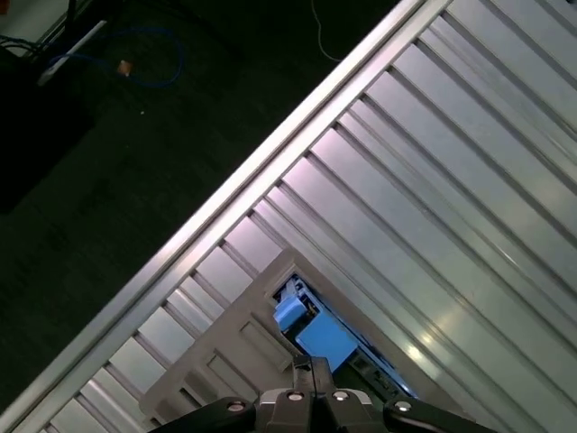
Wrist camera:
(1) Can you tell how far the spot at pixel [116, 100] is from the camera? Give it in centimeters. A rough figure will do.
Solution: 114 centimeters.
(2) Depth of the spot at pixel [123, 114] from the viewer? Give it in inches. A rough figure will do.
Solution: Its depth is about 45 inches.
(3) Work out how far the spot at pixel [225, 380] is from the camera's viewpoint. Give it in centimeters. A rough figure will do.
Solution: 32 centimeters or so.
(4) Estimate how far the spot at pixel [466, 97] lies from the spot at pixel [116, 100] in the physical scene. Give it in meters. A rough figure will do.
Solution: That's roughly 1.11 meters.
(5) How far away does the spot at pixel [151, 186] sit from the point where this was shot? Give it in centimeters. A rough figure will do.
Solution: It's about 113 centimeters away.
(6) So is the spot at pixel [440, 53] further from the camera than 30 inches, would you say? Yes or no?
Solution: no
